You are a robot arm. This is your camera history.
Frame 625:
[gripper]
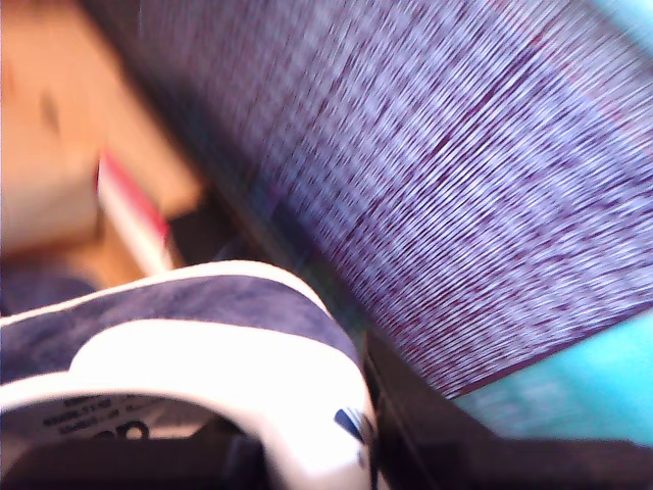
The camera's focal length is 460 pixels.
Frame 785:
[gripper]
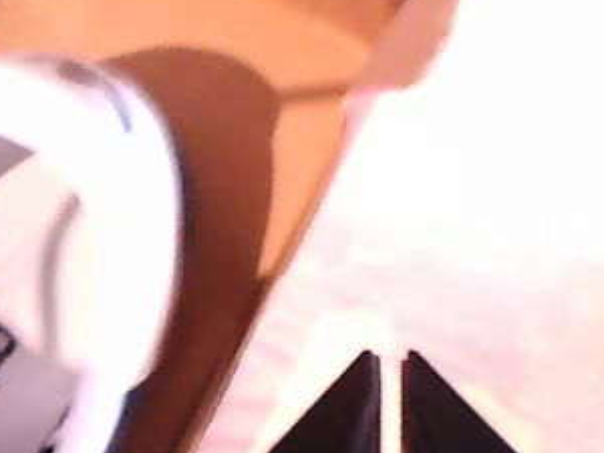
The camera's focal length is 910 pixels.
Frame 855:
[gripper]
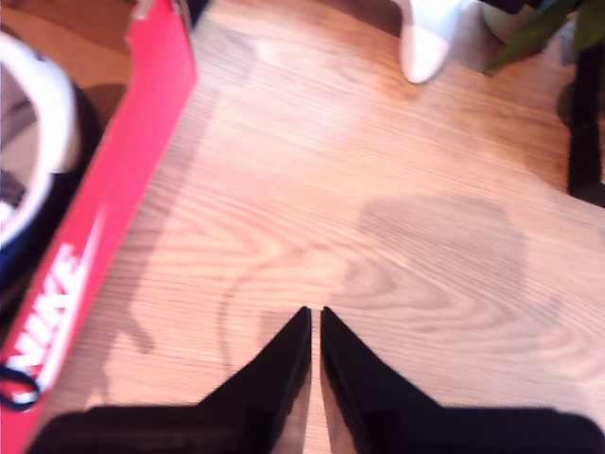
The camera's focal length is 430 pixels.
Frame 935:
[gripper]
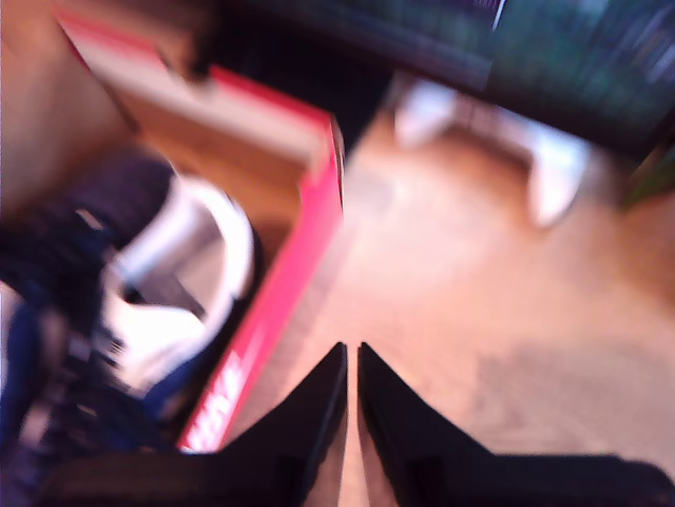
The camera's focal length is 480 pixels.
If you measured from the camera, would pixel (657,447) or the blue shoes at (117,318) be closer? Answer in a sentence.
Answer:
The blue shoes at (117,318) are nearer the lens.
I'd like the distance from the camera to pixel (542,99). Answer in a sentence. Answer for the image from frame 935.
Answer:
Its depth is about 27.8 cm.
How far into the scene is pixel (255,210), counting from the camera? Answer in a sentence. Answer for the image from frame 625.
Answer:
The camera is 33.9 cm from pixel (255,210).
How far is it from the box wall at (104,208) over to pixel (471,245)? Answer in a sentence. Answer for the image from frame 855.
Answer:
My estimate is 24.2 cm.
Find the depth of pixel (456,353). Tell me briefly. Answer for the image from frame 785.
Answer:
27.5 cm.
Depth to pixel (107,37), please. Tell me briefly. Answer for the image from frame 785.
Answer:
Approximately 26.5 cm.
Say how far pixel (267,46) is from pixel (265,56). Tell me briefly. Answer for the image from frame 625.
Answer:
Around 0.6 cm, point to point.
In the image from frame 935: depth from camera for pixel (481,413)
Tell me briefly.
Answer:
33.5 cm or so.
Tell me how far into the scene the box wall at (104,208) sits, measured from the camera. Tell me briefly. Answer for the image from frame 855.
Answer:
About 22.8 cm from the camera.
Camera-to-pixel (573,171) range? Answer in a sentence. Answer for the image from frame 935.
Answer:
I'd say 36.6 cm.
